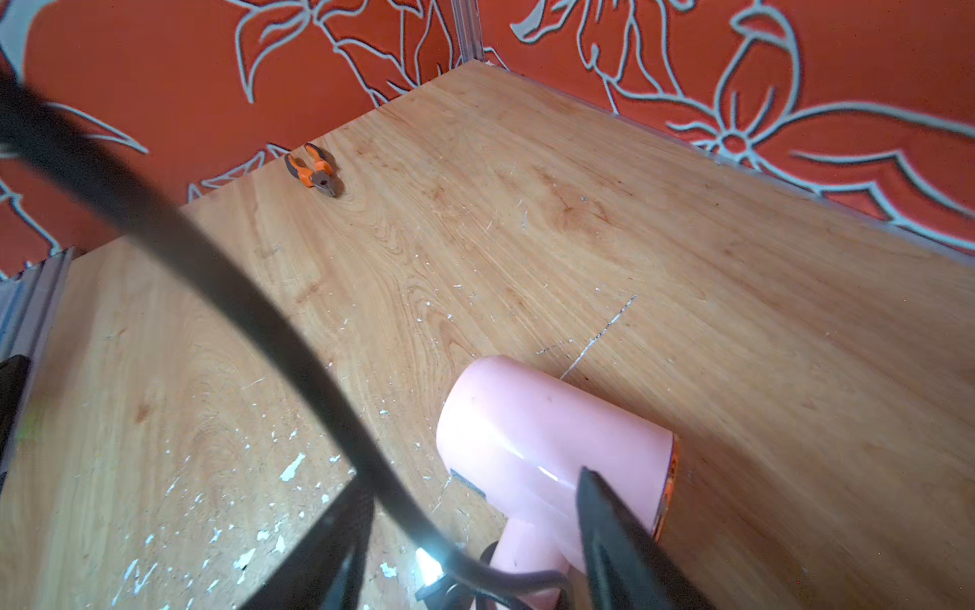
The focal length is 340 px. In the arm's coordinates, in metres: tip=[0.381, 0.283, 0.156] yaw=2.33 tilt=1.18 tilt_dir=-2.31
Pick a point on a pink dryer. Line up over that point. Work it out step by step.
Pink dryer: at (544, 438)
Going straight down, the gripper lands at: (511, 541)
Offset right in the image ≈ 0.020 m
Offset up in the image ≈ 0.036 m
Image right, in the arm's axes = (cos(yaw), sin(yaw)) = (cos(2.33), sin(2.33)) = (-0.688, 0.725)
Image up, in the arm's axes = (-sin(yaw), cos(yaw)) = (-0.725, -0.688)
Move = offset right × image right + offset up × image up = 0.020 × (-0.688, 0.725) + 0.036 × (-0.725, -0.688) = (-0.040, -0.010) m
Target = tip + move = (0.381, 0.283) + (-0.040, -0.010) = (0.341, 0.273) m
Distance to move = √((-0.040)² + (-0.010)²) = 0.041 m
Lined up before moving (within 0.02 m)? 0.041 ≥ 0.02, so no
